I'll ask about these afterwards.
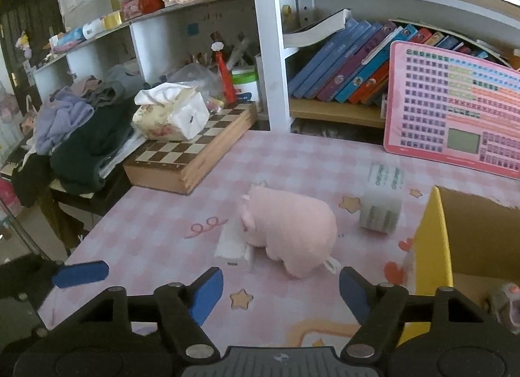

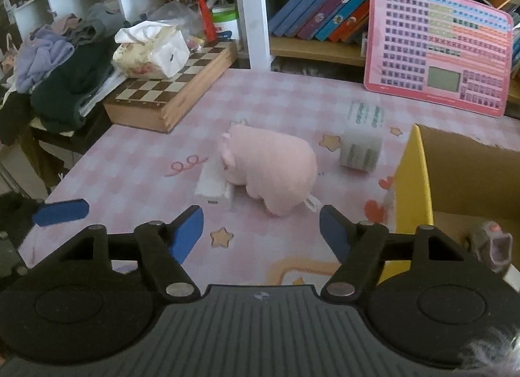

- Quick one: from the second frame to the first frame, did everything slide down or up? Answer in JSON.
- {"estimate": "down"}
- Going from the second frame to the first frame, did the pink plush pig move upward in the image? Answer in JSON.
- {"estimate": "no"}
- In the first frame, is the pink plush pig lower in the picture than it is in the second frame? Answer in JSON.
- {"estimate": "yes"}
